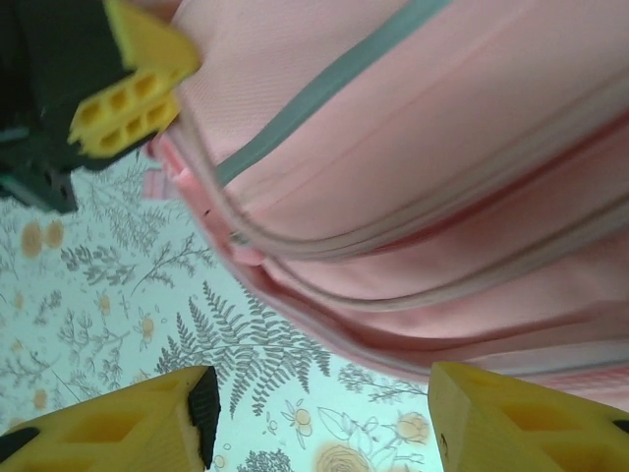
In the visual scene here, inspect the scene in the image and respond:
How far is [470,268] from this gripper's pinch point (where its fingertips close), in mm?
65

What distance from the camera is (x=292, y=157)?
14.7cm

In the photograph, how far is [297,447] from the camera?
0.831ft

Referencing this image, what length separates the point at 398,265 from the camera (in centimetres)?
13.9

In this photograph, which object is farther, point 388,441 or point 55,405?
point 55,405

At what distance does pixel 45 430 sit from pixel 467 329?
121 mm

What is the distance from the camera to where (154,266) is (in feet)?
1.057

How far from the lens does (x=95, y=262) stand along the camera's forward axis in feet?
1.167

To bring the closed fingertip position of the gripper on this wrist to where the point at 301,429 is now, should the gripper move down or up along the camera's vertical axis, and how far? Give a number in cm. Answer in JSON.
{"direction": "down", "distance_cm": 9.3}

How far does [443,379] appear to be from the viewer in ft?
0.274

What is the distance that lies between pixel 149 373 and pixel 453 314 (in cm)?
27.4

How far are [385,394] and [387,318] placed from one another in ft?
0.344

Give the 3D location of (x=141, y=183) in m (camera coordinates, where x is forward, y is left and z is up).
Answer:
(0.337, 0.156, 0.046)

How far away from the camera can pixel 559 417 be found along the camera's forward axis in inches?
2.64

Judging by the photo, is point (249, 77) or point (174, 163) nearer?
point (249, 77)

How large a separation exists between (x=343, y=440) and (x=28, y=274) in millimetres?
371

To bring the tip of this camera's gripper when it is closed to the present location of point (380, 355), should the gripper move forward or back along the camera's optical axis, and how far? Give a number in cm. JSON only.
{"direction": "forward", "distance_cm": 6.0}

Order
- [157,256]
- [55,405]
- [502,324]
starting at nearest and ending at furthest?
[502,324] → [157,256] → [55,405]

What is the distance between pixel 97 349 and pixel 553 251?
370mm

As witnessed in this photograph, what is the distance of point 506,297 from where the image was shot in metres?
0.125

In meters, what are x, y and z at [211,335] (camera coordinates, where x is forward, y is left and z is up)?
(0.291, 0.080, -0.076)

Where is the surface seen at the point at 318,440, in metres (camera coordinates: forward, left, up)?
(0.247, -0.001, -0.132)

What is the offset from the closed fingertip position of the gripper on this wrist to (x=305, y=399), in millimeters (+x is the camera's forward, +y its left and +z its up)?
(160, 9, -73)

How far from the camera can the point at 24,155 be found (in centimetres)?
14.5

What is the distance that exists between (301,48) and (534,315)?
0.125m

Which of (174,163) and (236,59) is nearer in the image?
(236,59)

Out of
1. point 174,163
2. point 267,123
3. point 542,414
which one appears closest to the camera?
point 542,414
